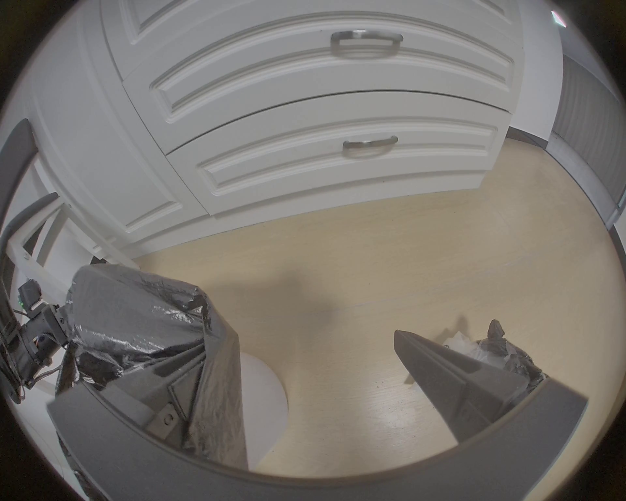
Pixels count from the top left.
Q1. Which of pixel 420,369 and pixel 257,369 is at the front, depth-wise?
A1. Of pixel 420,369 and pixel 257,369, nearest the camera position is pixel 420,369.

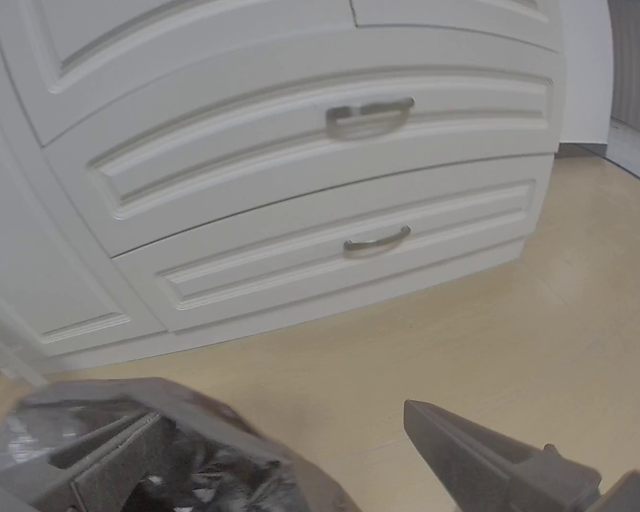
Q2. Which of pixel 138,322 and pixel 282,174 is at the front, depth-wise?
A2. Of pixel 138,322 and pixel 282,174, nearest the camera position is pixel 282,174.

